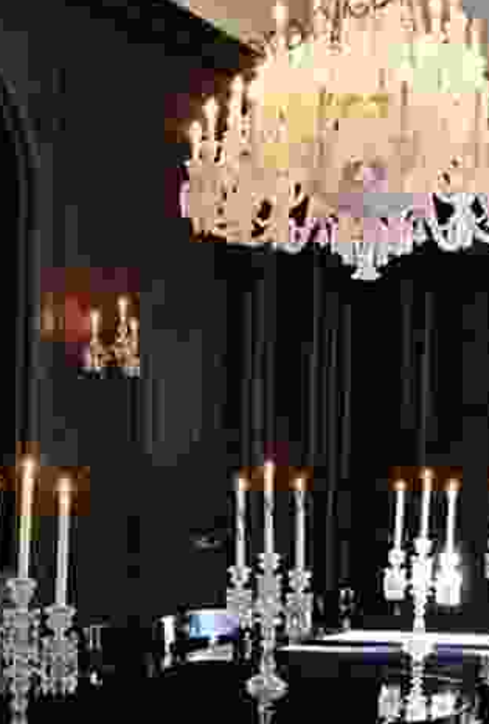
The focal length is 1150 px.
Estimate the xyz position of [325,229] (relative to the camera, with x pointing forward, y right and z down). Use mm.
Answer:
(4894, 331, -541)

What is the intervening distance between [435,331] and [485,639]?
12.3 feet

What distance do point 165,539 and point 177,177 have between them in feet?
7.08

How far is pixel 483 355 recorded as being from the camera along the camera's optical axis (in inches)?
306

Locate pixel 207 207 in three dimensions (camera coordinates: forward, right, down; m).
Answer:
(4.71, -0.15, -0.61)

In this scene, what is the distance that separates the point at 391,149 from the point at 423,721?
2299mm

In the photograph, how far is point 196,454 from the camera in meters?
7.04

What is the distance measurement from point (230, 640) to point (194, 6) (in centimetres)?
430

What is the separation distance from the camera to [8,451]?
5.69 meters

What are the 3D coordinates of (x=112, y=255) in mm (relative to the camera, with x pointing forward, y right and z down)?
(6414, -727, -577)

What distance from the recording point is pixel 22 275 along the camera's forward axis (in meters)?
5.76

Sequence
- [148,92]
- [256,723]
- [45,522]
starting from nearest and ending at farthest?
[256,723]
[45,522]
[148,92]

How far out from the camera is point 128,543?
6.36 meters

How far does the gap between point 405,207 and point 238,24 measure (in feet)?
12.1

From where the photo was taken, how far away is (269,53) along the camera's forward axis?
467 cm

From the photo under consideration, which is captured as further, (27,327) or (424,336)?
(424,336)

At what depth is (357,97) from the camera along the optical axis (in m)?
4.35

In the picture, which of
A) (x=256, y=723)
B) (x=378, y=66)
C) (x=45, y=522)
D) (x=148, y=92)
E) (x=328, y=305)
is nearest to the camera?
(x=256, y=723)

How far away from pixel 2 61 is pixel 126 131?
3.35 feet

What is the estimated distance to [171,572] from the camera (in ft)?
21.8

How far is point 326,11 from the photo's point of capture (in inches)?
180

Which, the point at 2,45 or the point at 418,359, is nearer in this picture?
the point at 2,45
